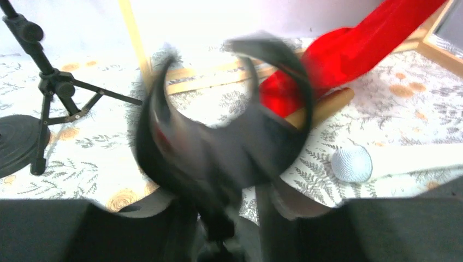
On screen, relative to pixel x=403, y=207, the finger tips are higher.
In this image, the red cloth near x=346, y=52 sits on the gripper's right.
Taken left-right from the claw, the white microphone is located 14.9 cm to the right.
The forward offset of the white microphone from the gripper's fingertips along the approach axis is 6.2 cm.
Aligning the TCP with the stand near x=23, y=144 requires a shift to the left.
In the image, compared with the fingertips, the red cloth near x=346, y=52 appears higher.
